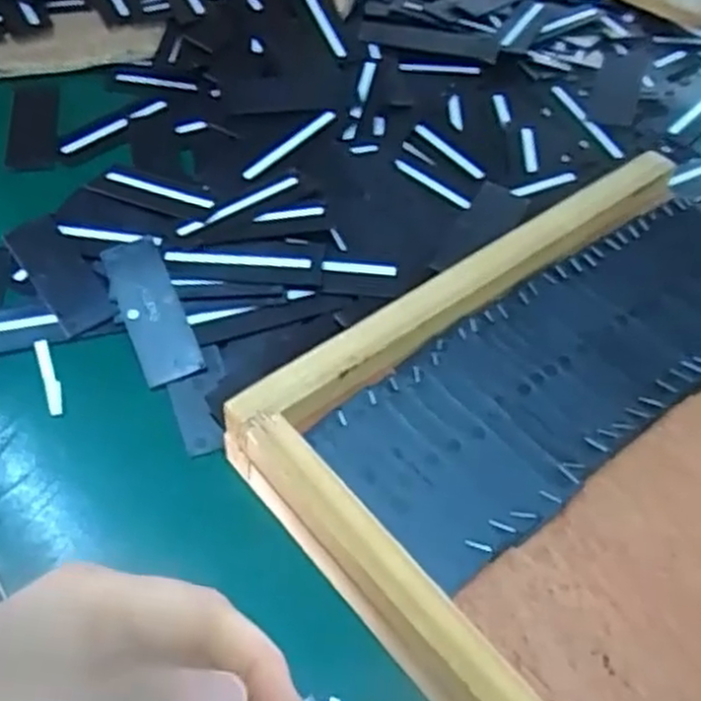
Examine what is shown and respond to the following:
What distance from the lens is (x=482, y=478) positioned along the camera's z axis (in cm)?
33.6

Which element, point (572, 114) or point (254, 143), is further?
point (572, 114)

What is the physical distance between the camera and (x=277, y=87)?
20.46 inches

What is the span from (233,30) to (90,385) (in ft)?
0.959

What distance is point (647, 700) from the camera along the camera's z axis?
0.289 meters

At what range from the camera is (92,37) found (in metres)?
0.561

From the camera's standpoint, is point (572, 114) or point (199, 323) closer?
point (199, 323)

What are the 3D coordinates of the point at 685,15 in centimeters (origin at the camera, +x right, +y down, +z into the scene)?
(25.8, -26.0, 63.8)

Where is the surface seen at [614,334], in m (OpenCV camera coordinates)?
(0.127, -0.007, 0.392)

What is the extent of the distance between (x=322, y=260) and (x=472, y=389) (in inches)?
4.56

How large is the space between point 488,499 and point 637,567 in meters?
0.063

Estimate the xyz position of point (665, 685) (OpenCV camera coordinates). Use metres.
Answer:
(0.113, 0.122, 0.293)

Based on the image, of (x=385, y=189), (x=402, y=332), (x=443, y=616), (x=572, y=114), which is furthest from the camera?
(x=572, y=114)

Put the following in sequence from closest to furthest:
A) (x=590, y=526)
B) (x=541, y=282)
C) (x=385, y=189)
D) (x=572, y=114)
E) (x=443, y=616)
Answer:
(x=443, y=616) < (x=590, y=526) < (x=541, y=282) < (x=385, y=189) < (x=572, y=114)

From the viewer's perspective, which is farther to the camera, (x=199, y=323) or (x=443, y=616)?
(x=199, y=323)

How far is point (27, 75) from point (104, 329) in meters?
0.251

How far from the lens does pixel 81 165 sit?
1.614 feet

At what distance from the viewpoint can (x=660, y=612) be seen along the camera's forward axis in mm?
310

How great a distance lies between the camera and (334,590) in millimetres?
333

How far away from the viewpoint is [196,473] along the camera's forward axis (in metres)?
0.365

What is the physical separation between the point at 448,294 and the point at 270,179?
0.499ft

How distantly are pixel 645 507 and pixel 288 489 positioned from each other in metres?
0.150

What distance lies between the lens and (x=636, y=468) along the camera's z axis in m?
0.352
